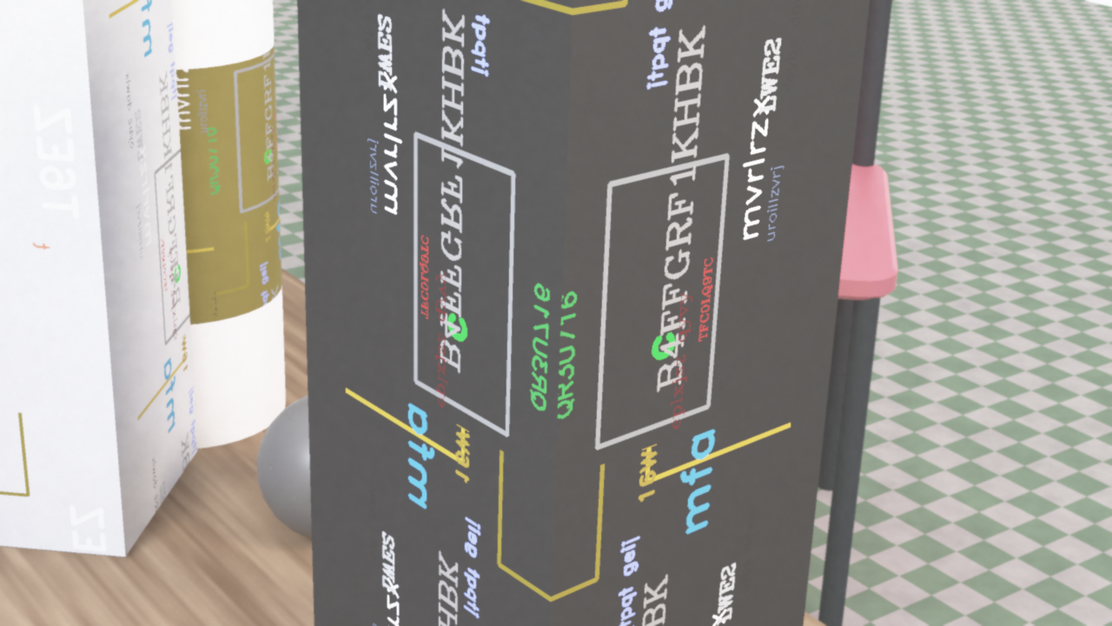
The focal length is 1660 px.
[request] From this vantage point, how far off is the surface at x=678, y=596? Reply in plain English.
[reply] It's about 29.3 cm away.
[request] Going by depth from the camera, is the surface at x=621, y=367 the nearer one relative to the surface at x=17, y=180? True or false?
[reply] True.
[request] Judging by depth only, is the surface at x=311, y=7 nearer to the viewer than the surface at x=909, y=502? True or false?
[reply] True.
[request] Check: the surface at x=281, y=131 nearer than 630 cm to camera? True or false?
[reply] True.
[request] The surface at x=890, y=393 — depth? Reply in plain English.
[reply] Depth: 254.5 cm.
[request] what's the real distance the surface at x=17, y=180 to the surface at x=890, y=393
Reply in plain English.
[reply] Best guess: 224.9 cm.
